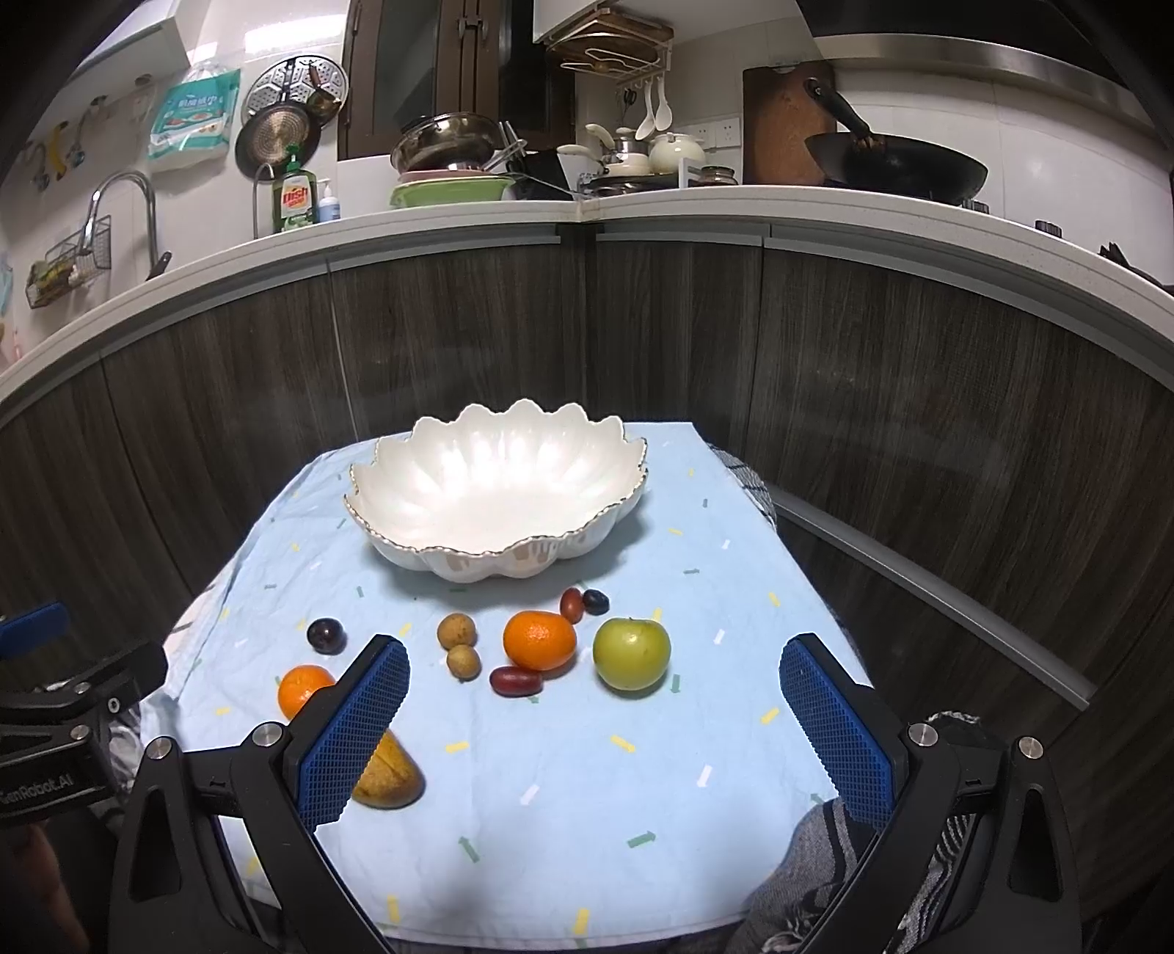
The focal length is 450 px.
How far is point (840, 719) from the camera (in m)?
0.073
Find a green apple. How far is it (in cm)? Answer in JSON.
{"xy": [629, 650], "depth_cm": 25.4}
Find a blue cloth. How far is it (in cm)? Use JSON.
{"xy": [523, 846], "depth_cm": 18.2}
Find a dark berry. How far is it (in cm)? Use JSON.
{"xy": [323, 634], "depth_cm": 28.1}
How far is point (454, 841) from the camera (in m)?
0.181
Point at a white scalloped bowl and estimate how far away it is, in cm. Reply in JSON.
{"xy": [523, 488], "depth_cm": 48.1}
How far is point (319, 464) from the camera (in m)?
0.543
